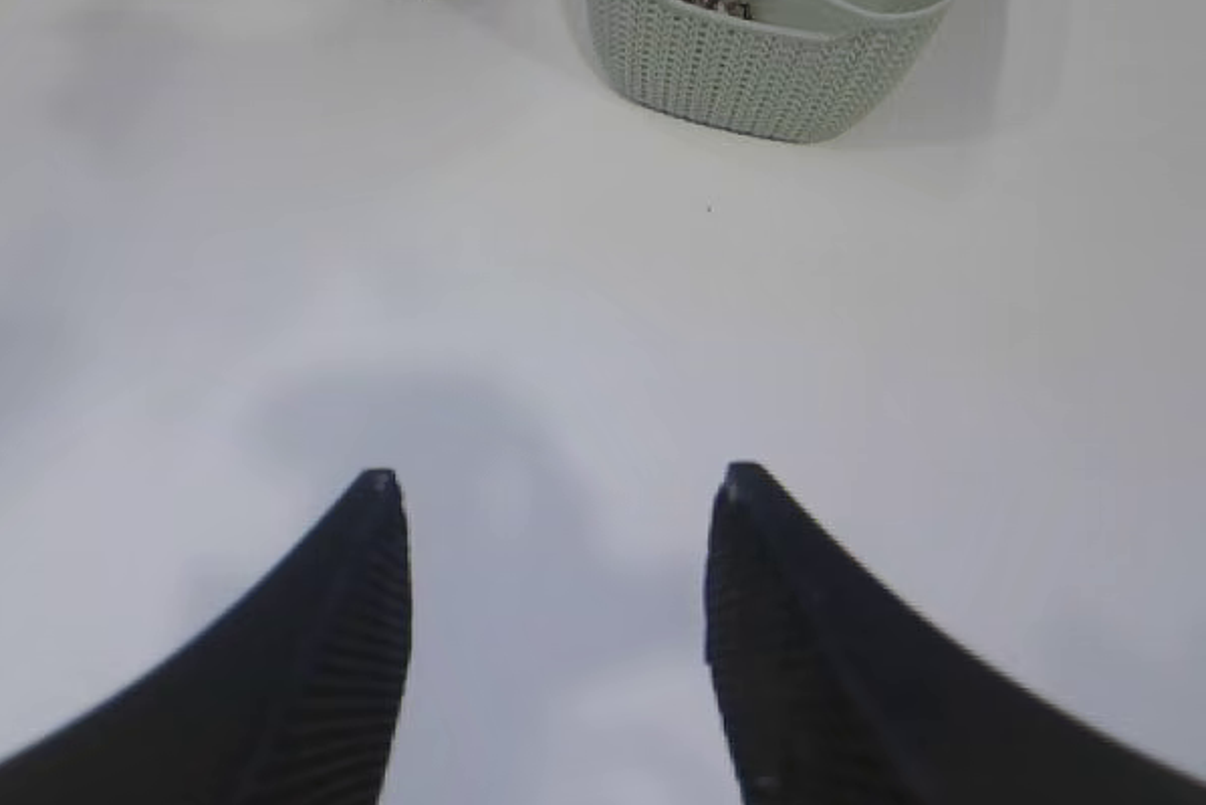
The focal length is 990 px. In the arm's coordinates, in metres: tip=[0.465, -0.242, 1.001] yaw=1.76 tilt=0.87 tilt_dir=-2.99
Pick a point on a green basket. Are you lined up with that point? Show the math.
Green basket: pixel (783, 33)
Going straight down, the gripper lands at: (517, 662)
Error right in the image ≈ 0.098 m
Error up in the image ≈ 0.214 m
Image right, in the arm's axes = (cos(yaw), sin(yaw)) = (cos(1.76), sin(1.76)) = (-0.188, 0.982)
Image up, in the arm's axes = (-sin(yaw), cos(yaw)) = (-0.982, -0.188)
Move = error right × image right + error up × image up = 0.098 × (-0.188, 0.982) + 0.214 × (-0.982, -0.188) = (-0.229, 0.056) m
Goal = tip + move = (0.465, -0.242) + (-0.229, 0.056) = (0.236, -0.186) m
Distance to move = √((-0.229)² + 0.056²) = 0.236 m
Lined up (within 0.02 m)? 0.236 ≥ 0.02, so no
